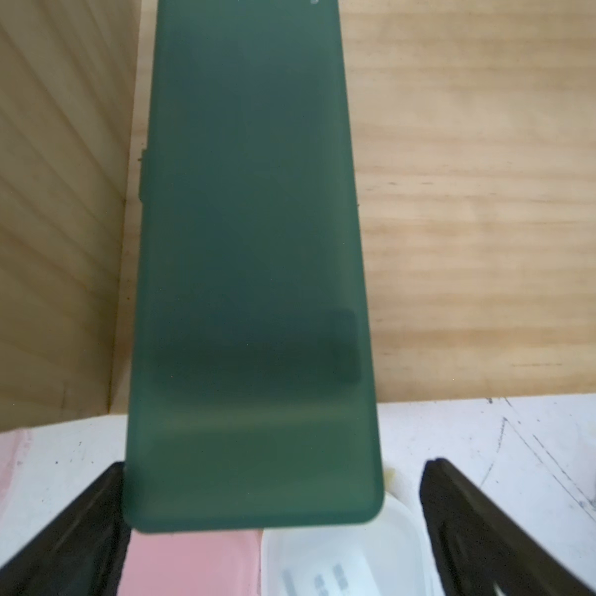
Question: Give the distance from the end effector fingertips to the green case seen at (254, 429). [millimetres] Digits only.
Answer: 18

